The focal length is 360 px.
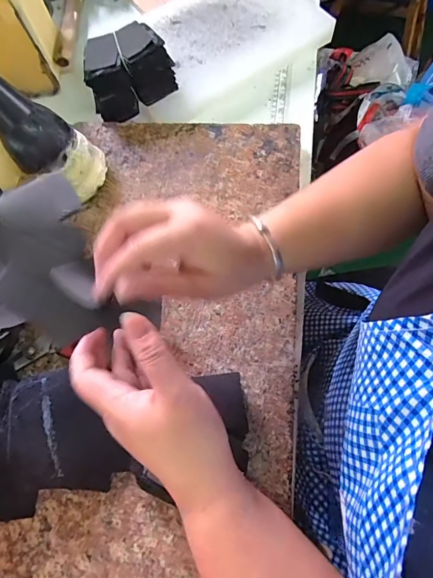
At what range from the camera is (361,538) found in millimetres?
179

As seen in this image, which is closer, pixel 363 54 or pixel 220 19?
pixel 220 19

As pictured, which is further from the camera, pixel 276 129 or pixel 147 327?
pixel 276 129

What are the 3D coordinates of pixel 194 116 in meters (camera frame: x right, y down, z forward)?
(-0.030, -0.237, 0.497)

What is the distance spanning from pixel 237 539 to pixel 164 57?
0.486 m

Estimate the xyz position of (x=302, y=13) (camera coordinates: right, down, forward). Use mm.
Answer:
(124, -398, 524)

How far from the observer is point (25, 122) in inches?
14.33

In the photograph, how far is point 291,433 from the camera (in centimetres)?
33.2

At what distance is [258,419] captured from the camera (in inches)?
13.30

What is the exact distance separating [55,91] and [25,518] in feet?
1.762

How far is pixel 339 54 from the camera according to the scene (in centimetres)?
85.1

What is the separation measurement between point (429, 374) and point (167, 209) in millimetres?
183

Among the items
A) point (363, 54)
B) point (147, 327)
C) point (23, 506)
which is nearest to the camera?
point (147, 327)

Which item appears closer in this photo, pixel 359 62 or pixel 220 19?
pixel 220 19

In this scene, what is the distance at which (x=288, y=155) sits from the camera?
436 mm

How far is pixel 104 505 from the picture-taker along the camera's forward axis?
32.2cm

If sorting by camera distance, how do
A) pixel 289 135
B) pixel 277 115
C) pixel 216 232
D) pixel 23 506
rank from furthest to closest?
pixel 277 115, pixel 289 135, pixel 23 506, pixel 216 232

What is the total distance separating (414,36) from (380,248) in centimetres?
143.9

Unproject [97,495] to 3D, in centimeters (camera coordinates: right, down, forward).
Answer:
(-10.7, 18.5, 32.5)

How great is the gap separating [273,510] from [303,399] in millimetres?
167

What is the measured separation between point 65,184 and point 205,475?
0.800ft

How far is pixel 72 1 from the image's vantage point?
577 millimetres

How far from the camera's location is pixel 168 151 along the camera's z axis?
45.1 centimetres
